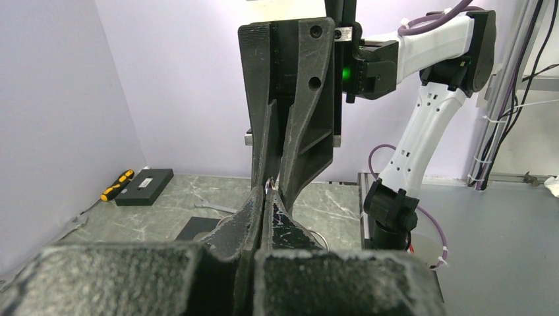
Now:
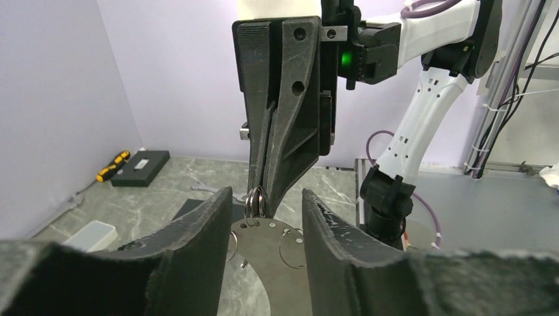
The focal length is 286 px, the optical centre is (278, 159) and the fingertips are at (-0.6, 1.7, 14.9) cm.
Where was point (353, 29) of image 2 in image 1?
[355, 44]
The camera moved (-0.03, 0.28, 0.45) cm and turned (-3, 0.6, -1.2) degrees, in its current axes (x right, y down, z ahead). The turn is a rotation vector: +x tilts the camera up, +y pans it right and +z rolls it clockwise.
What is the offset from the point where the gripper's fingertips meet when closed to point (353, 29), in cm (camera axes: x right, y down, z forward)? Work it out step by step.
Match in image 1: (355, 44)
Lens distortion: small
Without the rotation = (355, 44) rotated by (3, -0.6, 1.2) degrees = (356, 28)
Parallax in x = 356 - 353 = 3 px, too small to triangulate
Depth by eye ≈ 27.3 cm
Right of the camera = (x - centre x) * depth / focal length = (353 - 278) * 27.3 / 286 = 7.2 cm
Down from the camera = (y - centre y) * depth / focal length = (29 - 159) * 27.3 / 286 = -12.4 cm
From the fingertips = (right, down, depth) - fingertips = (7.2, -12.4, 27.3) - (-0.6, 1.7, 14.9) = (7.8, -14.1, 12.4) cm
Would closing now pinch that exact spot? no
